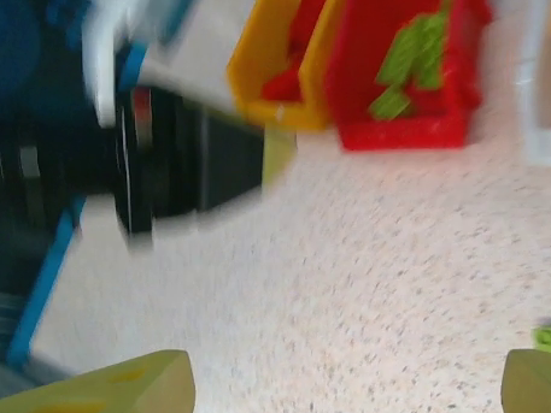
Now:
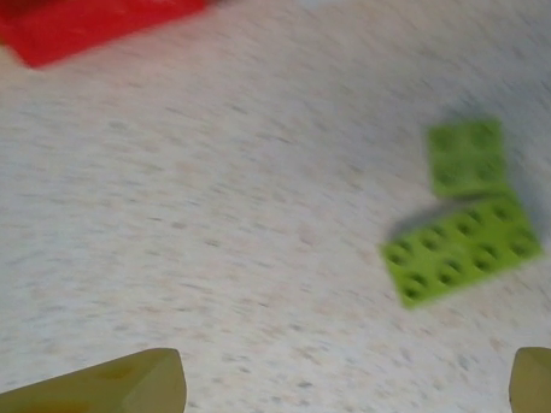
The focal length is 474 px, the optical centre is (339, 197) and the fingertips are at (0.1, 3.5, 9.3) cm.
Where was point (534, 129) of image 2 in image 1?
out of view
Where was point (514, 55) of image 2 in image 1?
out of view
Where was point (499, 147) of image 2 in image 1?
out of view
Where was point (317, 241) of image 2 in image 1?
[489, 313]
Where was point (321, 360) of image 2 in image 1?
[468, 393]
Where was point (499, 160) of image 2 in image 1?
out of view
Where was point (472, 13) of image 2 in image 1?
out of view
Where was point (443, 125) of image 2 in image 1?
out of view
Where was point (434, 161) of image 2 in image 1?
out of view
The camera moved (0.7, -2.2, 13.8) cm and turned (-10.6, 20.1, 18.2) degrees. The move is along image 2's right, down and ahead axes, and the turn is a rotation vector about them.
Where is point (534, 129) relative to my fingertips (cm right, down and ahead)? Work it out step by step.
In image 1: out of view, so can't triangulate
Depth ≈ 21.5 cm
Right of the camera = (x - centre x) × depth / focal length = (534 - 339) × 21.5 / 474 = 8.8 cm
Down from the camera = (y - centre y) × depth / focal length = (129 - 197) × 21.5 / 474 = -3.1 cm
From the fingertips = (right, down, depth) - fingertips = (8.8, -3.1, 21.5) - (0.1, 3.5, 9.3) = (8.7, -6.6, 12.2) cm
Between the fingers? no
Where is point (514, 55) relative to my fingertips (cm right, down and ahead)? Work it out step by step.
In image 1: out of view, so can't triangulate
Depth ≈ 22.0 cm
Right of the camera = (x - centre x) × depth / focal length = (514 - 339) × 22.0 / 474 = 8.1 cm
Down from the camera = (y - centre y) × depth / focal length = (55 - 197) × 22.0 / 474 = -6.6 cm
From the fingertips = (right, down, depth) - fingertips = (8.1, -6.6, 22.0) - (0.1, 3.5, 9.3) = (8.0, -10.1, 12.7) cm
Between the fingers? no
